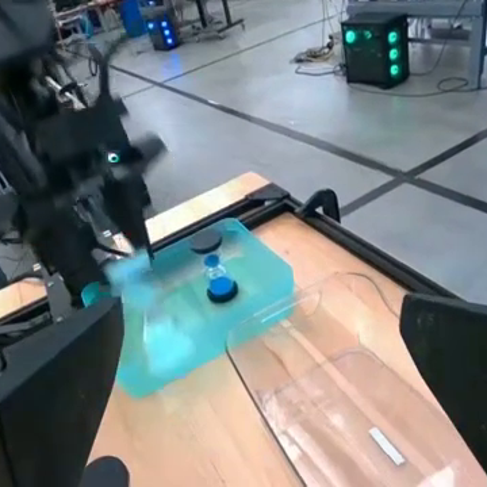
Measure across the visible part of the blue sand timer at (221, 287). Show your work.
Actual size ≈ 6.2 cm
Opposite edges: (219, 260), (223, 302)
Apparent size = √((223 − 219)² + (302 − 260)²) = 42 px
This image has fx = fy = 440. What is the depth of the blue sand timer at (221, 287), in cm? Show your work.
Distance = focal length × actual size ÷ apparent size = 440 × 6.2 ÷ 42 = 65.0 cm
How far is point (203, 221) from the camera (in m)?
0.802
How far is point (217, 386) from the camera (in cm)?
52.2
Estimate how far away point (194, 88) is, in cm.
457.0
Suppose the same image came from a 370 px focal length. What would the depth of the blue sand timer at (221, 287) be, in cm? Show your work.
Distance = focal length × actual size ÷ apparent size = 370 × 6.2 ÷ 42 = 54.6 cm
